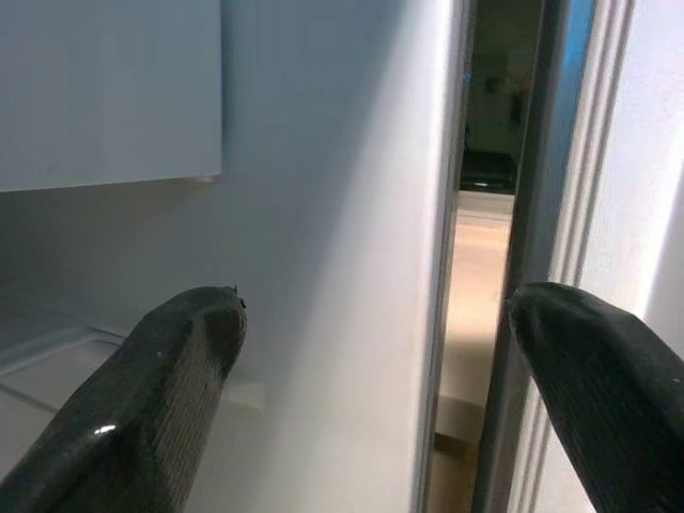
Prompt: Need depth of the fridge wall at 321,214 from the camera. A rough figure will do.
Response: 0.19 m

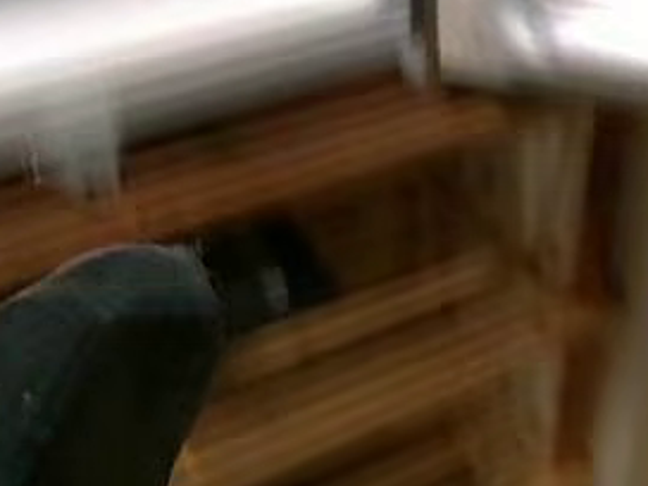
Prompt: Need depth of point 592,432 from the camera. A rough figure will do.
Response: 0.74 m

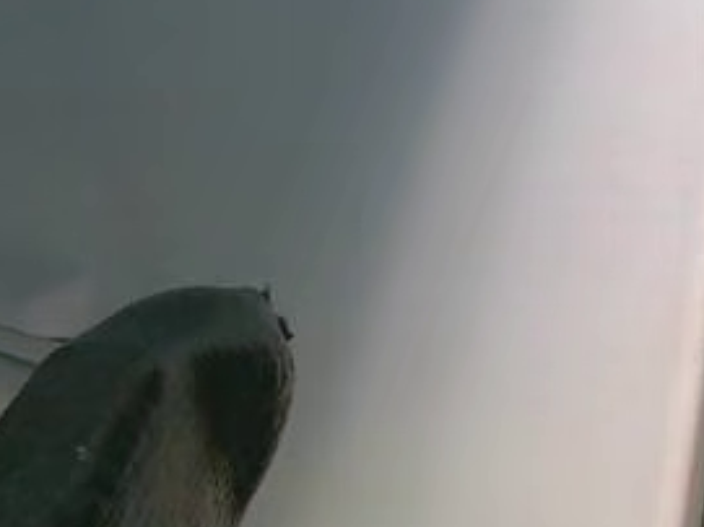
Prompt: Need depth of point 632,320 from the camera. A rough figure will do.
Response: 0.18 m

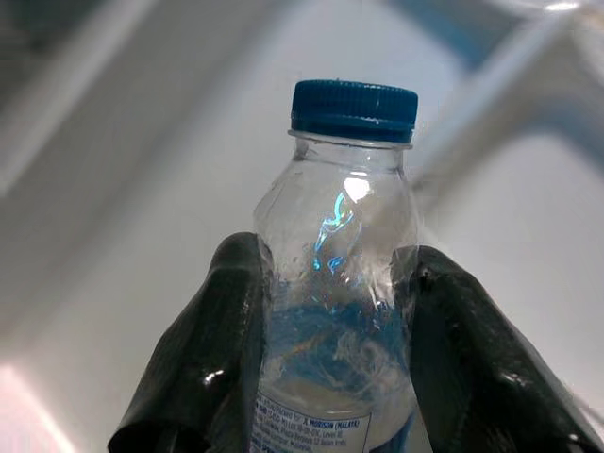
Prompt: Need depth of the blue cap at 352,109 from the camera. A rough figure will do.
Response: 0.08 m

